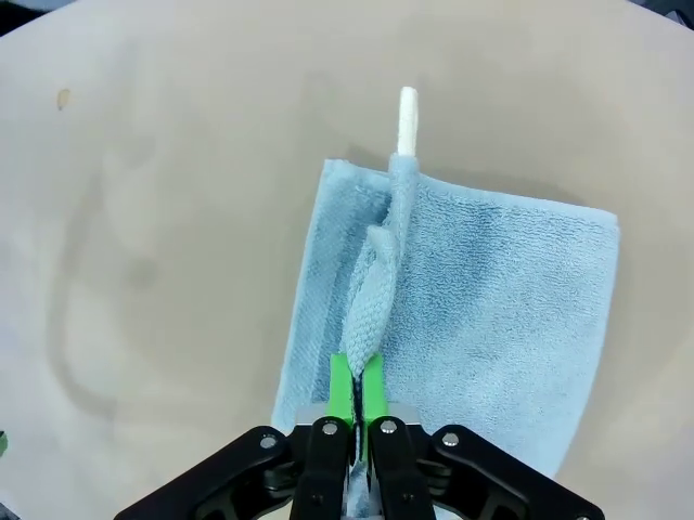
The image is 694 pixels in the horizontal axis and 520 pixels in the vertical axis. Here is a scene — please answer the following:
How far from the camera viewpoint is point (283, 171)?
219mm

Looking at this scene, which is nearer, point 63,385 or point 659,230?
point 659,230

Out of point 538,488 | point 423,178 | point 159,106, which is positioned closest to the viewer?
point 538,488

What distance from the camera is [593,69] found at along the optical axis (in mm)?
188

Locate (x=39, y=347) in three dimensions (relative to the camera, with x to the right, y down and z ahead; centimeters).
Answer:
(-27.1, 7.1, 26.3)

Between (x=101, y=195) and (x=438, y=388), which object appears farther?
(x=101, y=195)

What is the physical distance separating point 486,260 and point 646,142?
0.143 meters

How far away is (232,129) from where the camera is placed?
0.221 metres

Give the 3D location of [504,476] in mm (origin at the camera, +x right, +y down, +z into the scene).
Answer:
(38, 51, 81)

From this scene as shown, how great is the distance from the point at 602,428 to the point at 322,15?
32.1cm

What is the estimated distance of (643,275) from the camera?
0.646 feet

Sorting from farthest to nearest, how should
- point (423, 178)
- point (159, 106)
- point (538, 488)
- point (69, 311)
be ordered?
point (69, 311), point (159, 106), point (423, 178), point (538, 488)

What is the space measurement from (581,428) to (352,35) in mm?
286

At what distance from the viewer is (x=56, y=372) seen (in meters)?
0.263

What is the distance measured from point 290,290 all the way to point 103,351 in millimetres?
160

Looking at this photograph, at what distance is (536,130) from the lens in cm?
19.8

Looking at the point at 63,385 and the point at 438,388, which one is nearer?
the point at 438,388

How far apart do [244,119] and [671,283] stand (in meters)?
0.291

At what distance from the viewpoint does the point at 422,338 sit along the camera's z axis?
0.620 ft

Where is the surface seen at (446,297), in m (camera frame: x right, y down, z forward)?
(0.047, 0.015, 0.186)

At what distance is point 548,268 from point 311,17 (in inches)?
7.76

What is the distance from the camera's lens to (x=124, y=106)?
0.228 m

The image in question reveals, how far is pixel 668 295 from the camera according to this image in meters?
0.195
